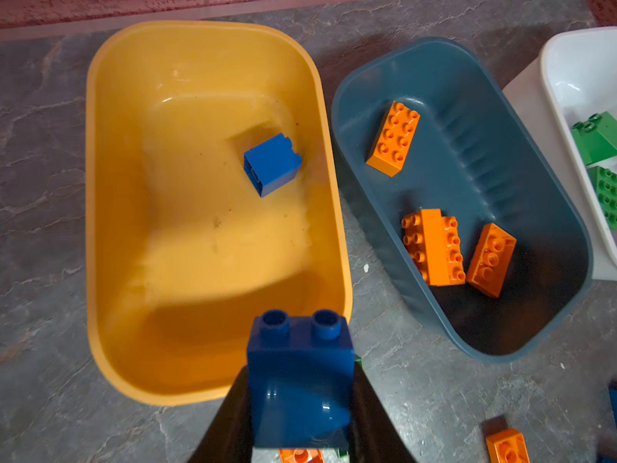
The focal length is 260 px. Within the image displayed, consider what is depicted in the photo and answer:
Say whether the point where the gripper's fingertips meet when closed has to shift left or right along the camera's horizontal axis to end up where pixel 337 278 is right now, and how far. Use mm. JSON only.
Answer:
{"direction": "right", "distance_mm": 25}

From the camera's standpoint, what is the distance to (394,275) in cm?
23.9

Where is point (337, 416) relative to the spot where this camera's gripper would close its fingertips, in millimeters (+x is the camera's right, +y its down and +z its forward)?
(13, 2, -15)

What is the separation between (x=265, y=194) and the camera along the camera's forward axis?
240 millimetres

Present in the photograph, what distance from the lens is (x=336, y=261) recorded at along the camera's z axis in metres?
0.192

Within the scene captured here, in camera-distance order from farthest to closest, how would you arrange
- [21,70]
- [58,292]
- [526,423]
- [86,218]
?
[526,423] > [21,70] > [58,292] > [86,218]

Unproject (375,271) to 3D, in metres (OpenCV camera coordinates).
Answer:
(0.065, 0.037, 0.259)

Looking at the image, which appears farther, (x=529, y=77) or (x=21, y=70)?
(x=529, y=77)

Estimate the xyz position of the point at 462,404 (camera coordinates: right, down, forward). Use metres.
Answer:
(0.147, 0.155, 0.255)

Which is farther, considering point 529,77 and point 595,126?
point 595,126

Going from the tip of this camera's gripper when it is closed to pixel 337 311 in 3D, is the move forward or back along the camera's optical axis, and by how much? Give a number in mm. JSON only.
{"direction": "forward", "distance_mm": 92}

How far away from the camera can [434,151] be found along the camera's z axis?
29.1cm

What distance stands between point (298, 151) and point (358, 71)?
0.265ft

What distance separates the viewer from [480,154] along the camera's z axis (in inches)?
10.82

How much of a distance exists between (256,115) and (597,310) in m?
0.425

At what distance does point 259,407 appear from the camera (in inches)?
3.09

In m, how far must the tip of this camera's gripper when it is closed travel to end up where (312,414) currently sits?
0.016

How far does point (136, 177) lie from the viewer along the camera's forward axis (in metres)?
0.213

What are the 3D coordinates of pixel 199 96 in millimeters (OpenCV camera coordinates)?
(-104, -119, 241)

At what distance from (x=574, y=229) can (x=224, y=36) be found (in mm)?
332

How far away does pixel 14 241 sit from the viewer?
201 mm

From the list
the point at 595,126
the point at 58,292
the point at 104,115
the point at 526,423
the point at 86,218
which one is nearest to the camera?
the point at 86,218

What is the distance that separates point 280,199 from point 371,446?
0.204 meters

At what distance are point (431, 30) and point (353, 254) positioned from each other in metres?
0.281

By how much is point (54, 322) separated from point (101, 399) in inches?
2.67

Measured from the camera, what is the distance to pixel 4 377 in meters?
0.186

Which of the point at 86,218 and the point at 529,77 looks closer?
the point at 86,218
